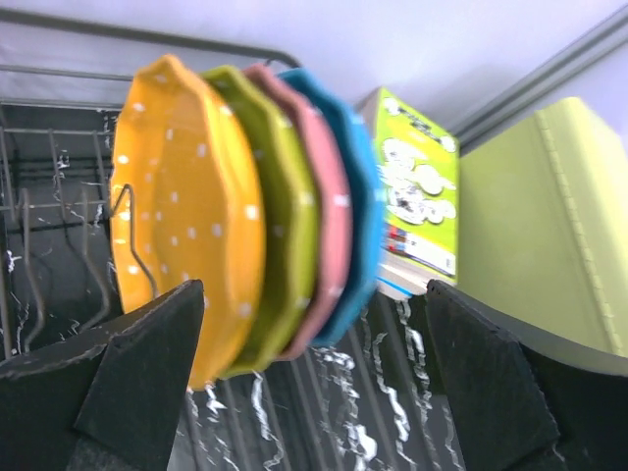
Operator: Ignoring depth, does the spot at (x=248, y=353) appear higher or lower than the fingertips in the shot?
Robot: Lower
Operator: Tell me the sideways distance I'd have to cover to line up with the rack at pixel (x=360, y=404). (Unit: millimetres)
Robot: Right 44 millimetres
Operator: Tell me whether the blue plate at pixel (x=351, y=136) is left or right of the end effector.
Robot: Right
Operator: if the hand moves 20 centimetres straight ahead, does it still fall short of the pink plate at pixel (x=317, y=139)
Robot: No
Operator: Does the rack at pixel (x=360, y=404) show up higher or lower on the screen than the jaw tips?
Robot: Lower
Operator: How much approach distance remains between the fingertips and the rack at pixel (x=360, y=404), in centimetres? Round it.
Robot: Around 4 centimetres
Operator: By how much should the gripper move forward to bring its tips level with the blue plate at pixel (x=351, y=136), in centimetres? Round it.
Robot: Around 10 centimetres
